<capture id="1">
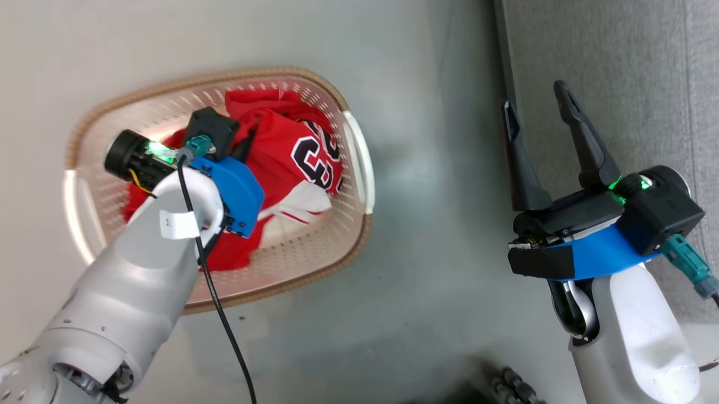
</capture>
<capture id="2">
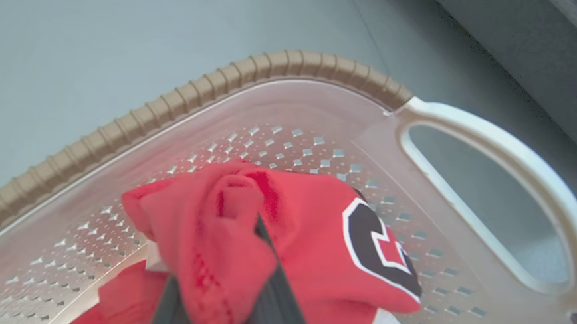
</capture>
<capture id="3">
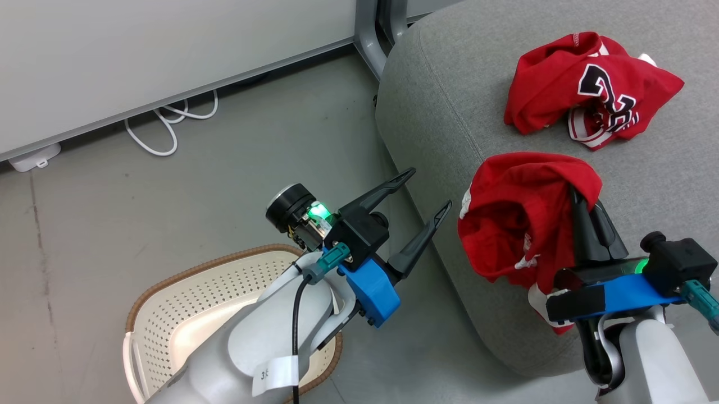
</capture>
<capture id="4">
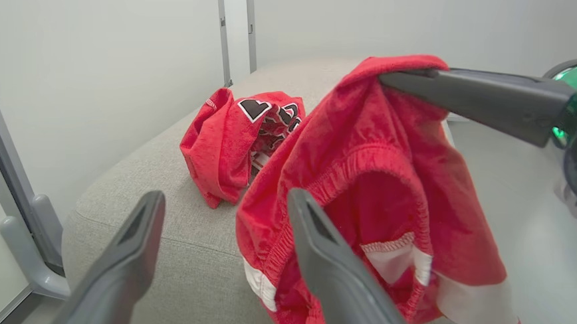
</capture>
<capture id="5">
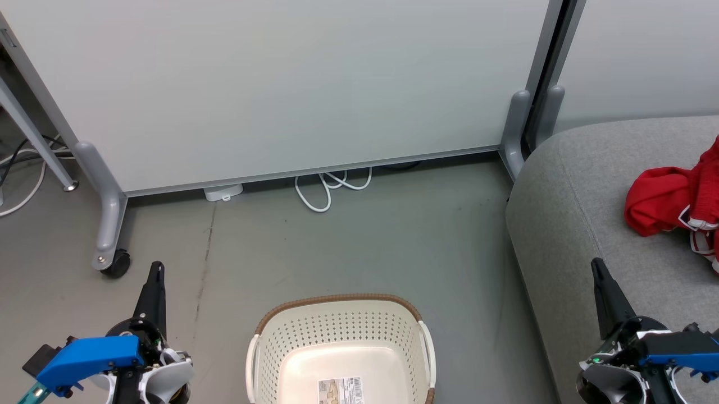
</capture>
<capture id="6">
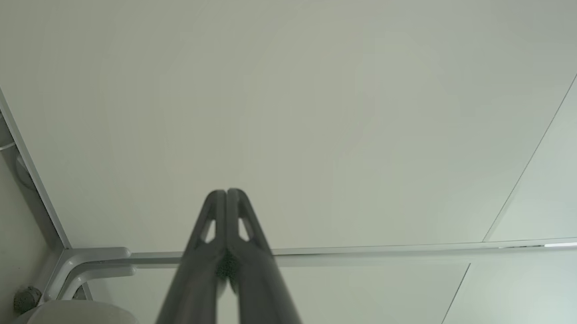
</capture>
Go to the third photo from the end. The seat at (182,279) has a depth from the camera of 0.35 metres.
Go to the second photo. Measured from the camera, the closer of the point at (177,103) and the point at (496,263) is the point at (177,103).
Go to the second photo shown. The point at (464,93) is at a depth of 0.41 metres.
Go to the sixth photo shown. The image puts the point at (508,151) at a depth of 0.84 metres.
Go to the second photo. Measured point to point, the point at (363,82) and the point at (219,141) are 0.08 metres apart.
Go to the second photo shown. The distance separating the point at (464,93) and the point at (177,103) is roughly 0.38 metres.
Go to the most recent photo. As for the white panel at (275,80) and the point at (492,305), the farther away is the point at (492,305).
